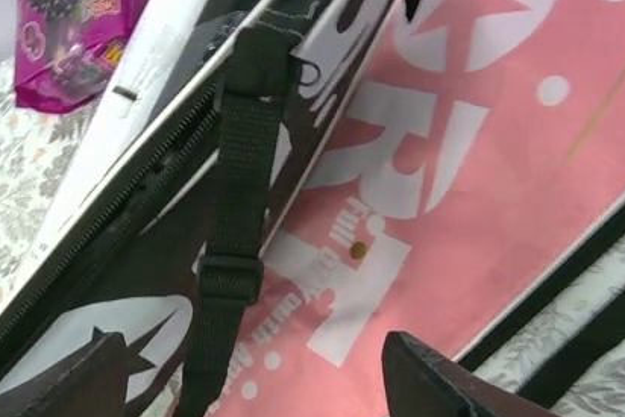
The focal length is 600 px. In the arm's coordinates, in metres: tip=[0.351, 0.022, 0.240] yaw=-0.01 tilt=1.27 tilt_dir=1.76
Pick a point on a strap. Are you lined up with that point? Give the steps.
Strap: at (260, 67)
Spot straight below the gripper: (466, 412)
Gap right in the image ≈ -0.001 m
Gap up in the image ≈ 0.091 m
Image right, in the arm's axes = (cos(yaw), sin(yaw)) = (cos(-0.01), sin(-0.01)) = (1.000, -0.010)
Image up, in the arm's axes = (-sin(yaw), cos(yaw)) = (0.010, 1.000)
Move = gap right × image right + gap up × image up = -0.001 × (1.000, -0.010) + 0.091 × (0.010, 1.000) = (0.000, 0.091) m
New position = tip + move = (0.351, 0.022) + (0.000, 0.091) = (0.351, 0.113) m
Length of the move = √(0.000² + 0.091²) = 0.091 m
Lined up (within 0.02 m)? 0.091 ≥ 0.02, so no
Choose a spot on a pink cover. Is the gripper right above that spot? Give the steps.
Pink cover: at (557, 62)
Spot straight below the gripper: (466, 412)
Gap right in the image ≈ 0.073 m
Gap up in the image ≈ 0.178 m
Image right, in the arm's axes = (cos(yaw), sin(yaw)) = (cos(-0.01), sin(-0.01)) = (1.000, -0.010)
Image up, in the arm's axes = (-sin(yaw), cos(yaw)) = (0.010, 1.000)
Move = gap right × image right + gap up × image up = 0.073 × (1.000, -0.010) + 0.178 × (0.010, 1.000) = (0.075, 0.177) m
New position = tip + move = (0.351, 0.022) + (0.075, 0.177) = (0.426, 0.199) m
Length of the move = √(0.075² + 0.177²) = 0.192 m
Lined up (within 0.02 m)? 0.192 ≥ 0.02, so no
